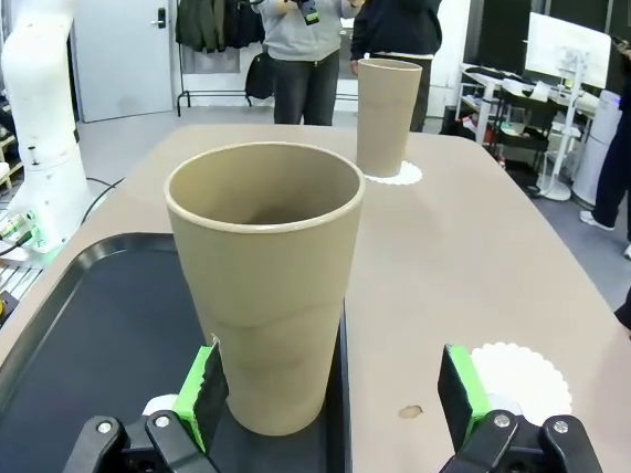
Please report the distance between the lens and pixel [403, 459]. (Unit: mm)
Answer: 218
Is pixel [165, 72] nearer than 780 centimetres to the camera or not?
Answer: yes
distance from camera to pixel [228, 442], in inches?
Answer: 8.7
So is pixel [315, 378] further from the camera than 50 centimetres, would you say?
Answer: no
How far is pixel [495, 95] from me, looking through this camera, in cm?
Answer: 243.1
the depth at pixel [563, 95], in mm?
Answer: 2459
